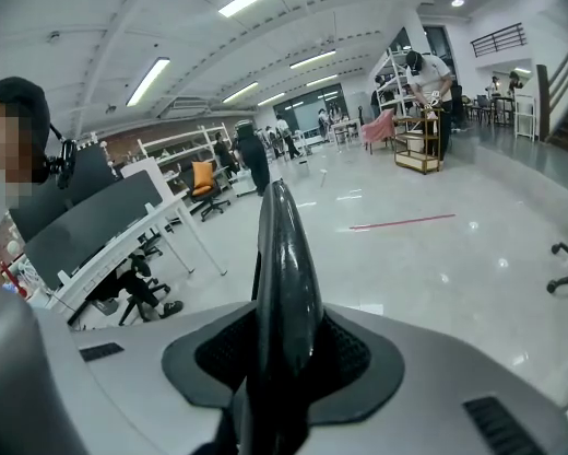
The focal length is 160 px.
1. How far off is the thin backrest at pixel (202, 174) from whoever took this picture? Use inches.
Estimated at 110.7 inches.
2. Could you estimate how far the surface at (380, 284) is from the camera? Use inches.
Its depth is about 33.4 inches.
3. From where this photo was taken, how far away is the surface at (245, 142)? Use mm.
I'd say 2394 millimeters.
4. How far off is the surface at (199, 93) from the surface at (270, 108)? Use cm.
Straight line: 223.9 centimeters.
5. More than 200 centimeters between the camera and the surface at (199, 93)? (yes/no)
Yes
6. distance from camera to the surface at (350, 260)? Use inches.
I'd estimate 42.5 inches.
